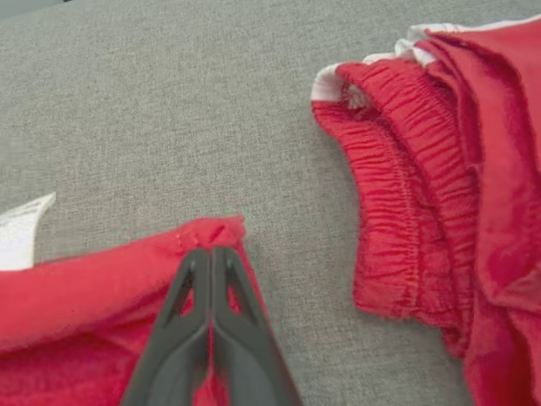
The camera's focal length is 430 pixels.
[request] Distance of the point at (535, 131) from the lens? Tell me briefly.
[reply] 5.0 in, roughly.
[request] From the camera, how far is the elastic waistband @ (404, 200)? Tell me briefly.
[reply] Maybe 6.1 in.
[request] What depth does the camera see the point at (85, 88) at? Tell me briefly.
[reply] Approximately 9.2 in.
